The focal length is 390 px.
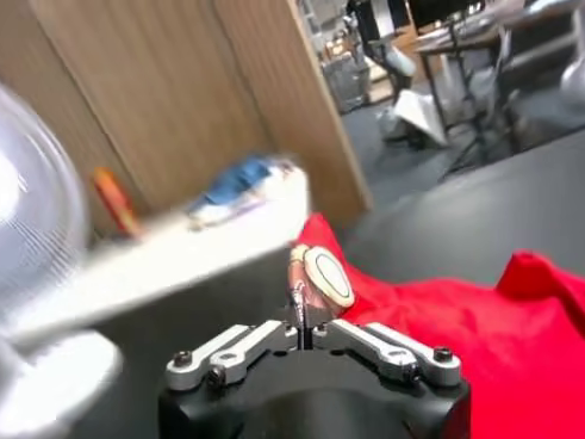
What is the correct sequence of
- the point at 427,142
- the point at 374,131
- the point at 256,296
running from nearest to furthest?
the point at 256,296 < the point at 427,142 < the point at 374,131

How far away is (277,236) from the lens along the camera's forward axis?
2.270ft

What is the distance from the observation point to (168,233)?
100.3 centimetres

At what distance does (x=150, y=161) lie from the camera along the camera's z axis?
133.6 cm

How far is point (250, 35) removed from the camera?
1.09 metres

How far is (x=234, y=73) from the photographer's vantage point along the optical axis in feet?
4.29

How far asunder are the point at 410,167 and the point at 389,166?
0.25 metres

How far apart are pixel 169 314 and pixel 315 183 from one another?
716 mm

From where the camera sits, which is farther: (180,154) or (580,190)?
(180,154)

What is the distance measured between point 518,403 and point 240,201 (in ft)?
2.26

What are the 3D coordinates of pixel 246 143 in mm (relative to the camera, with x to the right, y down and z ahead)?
(-166, -268, 1389)

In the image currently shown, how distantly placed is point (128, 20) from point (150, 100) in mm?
240

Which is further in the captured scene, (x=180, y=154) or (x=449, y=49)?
(x=449, y=49)

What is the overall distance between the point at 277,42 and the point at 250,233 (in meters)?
0.52

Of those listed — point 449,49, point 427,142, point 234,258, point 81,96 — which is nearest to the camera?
point 234,258

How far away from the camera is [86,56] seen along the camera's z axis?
1.19 metres

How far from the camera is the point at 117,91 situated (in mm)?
1246

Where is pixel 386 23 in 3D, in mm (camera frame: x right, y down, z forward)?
(649, -1351, 2705)

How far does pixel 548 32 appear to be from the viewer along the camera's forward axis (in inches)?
127.38

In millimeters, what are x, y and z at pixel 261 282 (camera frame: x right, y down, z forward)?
(-43, 87, 545)

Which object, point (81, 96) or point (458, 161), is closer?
point (81, 96)

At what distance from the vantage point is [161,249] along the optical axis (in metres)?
0.91

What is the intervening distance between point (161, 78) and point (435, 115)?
254.8 centimetres
